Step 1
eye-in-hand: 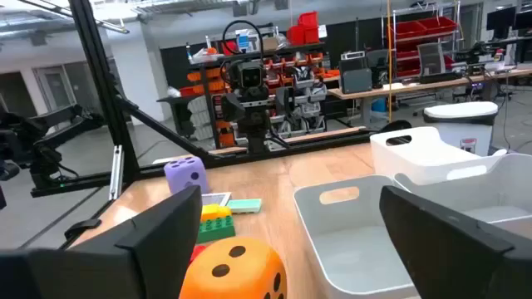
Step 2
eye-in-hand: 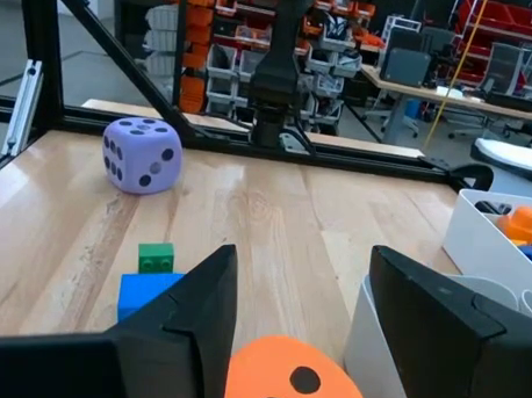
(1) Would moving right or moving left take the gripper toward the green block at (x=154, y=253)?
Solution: Left
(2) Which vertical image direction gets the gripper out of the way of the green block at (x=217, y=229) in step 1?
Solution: Up
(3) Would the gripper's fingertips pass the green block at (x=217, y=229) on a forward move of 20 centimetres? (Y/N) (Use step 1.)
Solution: N
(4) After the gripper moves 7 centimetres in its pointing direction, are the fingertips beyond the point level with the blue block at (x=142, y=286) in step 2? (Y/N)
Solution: N
